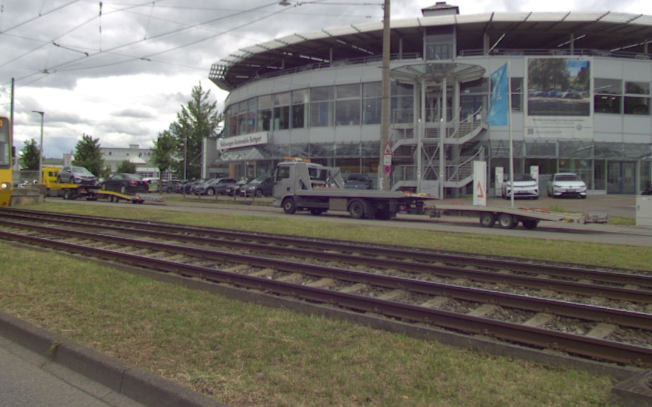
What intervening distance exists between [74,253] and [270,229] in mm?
6421

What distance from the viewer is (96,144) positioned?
55838 millimetres

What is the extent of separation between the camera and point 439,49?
49181 millimetres

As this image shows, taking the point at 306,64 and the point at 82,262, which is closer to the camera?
the point at 82,262

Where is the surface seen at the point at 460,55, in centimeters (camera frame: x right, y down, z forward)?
(1165, -1259, 5138)

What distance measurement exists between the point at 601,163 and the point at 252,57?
30.4 m

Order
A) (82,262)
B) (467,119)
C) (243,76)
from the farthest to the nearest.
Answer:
(243,76)
(467,119)
(82,262)

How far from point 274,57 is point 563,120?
24.8 metres

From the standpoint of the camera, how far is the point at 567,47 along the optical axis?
160 ft

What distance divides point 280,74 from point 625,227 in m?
41.6

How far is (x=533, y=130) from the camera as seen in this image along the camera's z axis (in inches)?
1627

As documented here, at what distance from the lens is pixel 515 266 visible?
414 inches

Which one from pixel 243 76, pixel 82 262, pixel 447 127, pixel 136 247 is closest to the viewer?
pixel 82 262

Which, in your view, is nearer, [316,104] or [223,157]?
[316,104]

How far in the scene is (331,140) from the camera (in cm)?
4578

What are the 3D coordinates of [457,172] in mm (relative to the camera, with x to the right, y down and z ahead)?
(8237, -1957, 37479)

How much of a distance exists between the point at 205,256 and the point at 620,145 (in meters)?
38.3

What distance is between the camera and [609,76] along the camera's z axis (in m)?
41.5

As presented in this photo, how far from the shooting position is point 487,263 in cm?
1085

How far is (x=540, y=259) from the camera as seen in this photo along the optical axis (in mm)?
11328

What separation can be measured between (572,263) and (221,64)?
48.3 m

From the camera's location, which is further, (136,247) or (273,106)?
(273,106)

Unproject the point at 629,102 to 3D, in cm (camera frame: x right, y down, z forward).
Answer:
(2601, -858, 5184)
